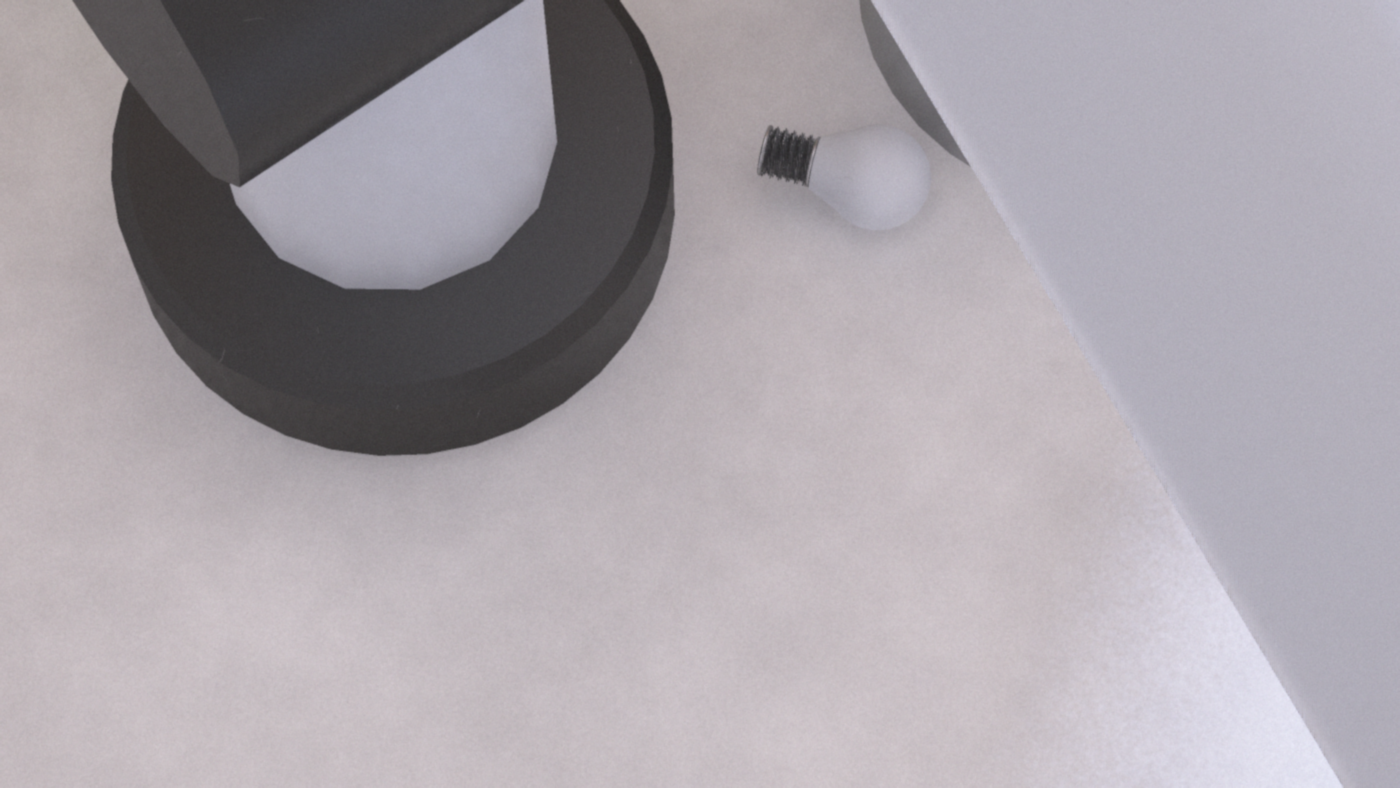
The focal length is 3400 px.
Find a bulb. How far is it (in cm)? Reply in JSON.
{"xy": [854, 171], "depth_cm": 74.0}
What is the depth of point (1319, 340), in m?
0.240
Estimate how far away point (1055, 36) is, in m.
0.244
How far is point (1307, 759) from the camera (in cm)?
71.2
